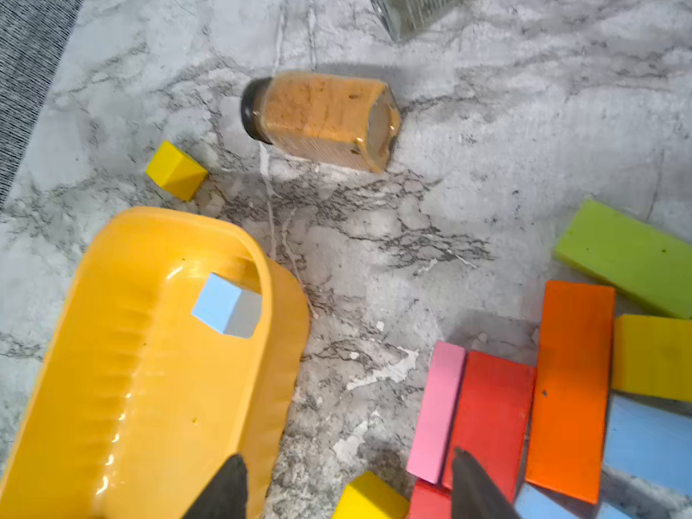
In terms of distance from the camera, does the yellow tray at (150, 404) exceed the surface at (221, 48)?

no

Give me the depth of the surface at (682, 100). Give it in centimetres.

~20.0 centimetres

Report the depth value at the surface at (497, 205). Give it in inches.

~8.9 inches

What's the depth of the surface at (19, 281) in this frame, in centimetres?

~41.4 centimetres

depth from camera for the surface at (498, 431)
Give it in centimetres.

~17.1 centimetres

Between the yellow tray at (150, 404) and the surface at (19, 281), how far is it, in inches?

~9.9 inches

